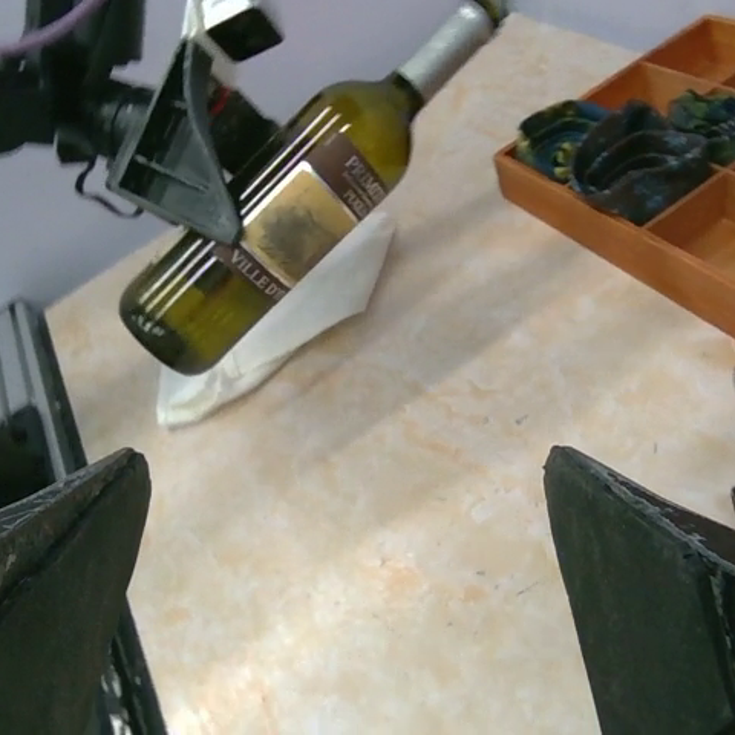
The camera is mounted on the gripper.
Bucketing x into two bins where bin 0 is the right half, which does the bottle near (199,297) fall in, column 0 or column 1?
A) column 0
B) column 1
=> B
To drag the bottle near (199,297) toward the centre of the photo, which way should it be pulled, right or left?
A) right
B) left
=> A
